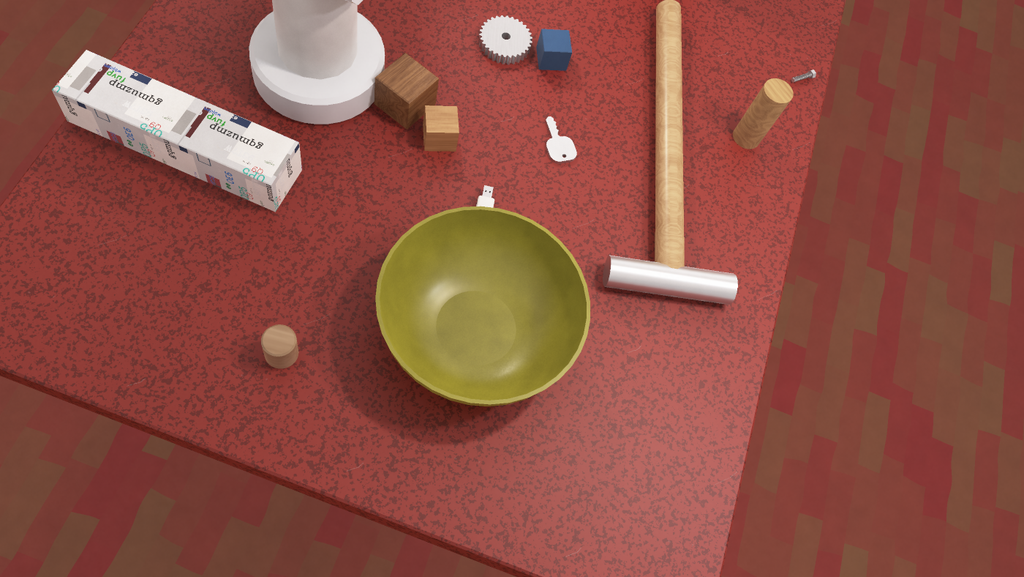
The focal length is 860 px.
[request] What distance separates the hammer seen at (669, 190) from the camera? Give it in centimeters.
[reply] approx. 75.4 centimetres
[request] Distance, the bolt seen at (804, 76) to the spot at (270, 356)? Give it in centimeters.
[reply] approx. 58.9 centimetres
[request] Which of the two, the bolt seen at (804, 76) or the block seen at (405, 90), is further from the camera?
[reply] the bolt
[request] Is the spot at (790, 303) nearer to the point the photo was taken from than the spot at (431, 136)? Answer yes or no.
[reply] no
